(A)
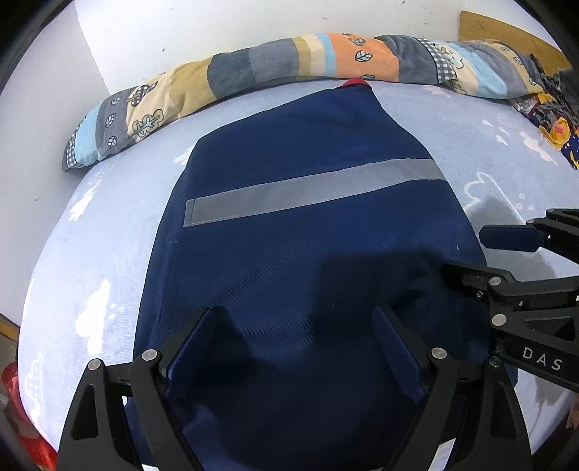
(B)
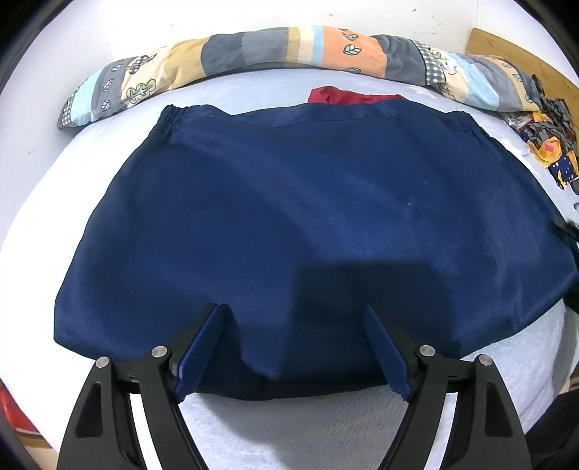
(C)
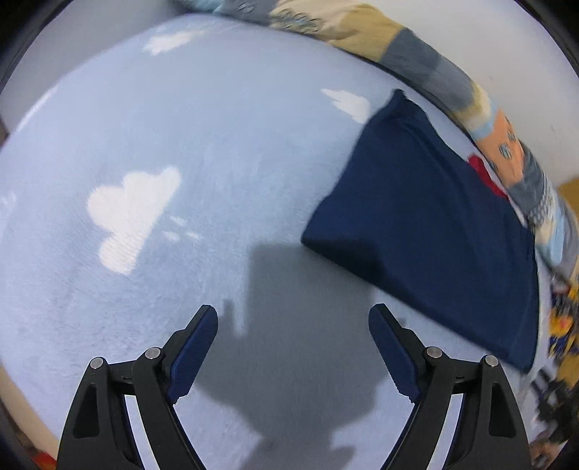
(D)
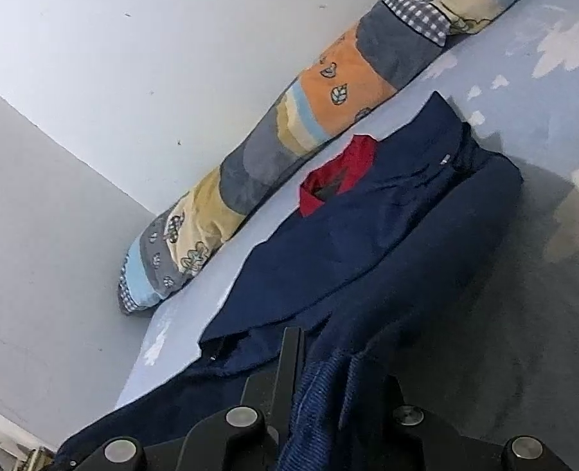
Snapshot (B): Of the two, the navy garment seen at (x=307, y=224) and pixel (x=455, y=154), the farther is pixel (x=455, y=154).
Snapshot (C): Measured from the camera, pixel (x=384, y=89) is 238 mm away.
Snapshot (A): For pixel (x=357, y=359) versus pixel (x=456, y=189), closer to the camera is pixel (x=357, y=359).
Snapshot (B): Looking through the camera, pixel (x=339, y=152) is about 162 mm away.
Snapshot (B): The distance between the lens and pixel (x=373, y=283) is 117 mm.
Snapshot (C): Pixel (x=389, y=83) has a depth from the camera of 254 mm.
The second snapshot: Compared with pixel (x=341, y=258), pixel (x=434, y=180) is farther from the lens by 24 mm.
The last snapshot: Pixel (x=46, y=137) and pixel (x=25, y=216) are 411 mm apart.
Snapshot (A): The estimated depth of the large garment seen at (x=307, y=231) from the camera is 144 mm.
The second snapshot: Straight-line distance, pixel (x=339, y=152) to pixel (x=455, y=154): 122 mm.
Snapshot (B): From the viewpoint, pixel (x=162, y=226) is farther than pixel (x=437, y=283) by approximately 25 mm.
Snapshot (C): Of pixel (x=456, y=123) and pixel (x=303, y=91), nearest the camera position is pixel (x=303, y=91).
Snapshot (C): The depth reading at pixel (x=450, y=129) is 268 mm.
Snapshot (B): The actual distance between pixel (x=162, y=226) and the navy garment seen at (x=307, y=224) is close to 102 mm.
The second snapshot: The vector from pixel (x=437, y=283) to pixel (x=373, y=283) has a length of 45 mm.
